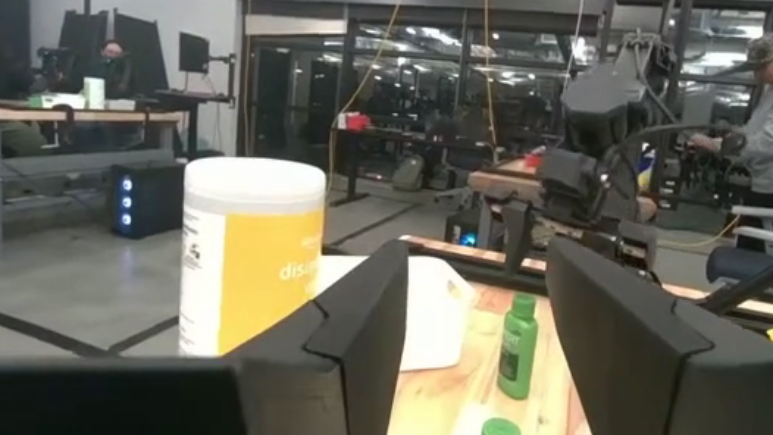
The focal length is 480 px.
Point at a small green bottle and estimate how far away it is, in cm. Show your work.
Pixel: (519, 331)
Edges: (512, 397), (524, 294)
Size in the image = √((524 − 512)² + (397 − 294)²) = 104 px
Physical size ≈ 10.5 cm
Distance = focal length × physical size / size in the image = 480 × 10.5 / 104 = 48.5 cm
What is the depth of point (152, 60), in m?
3.519
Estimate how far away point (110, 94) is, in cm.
332.3
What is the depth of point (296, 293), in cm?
37.4
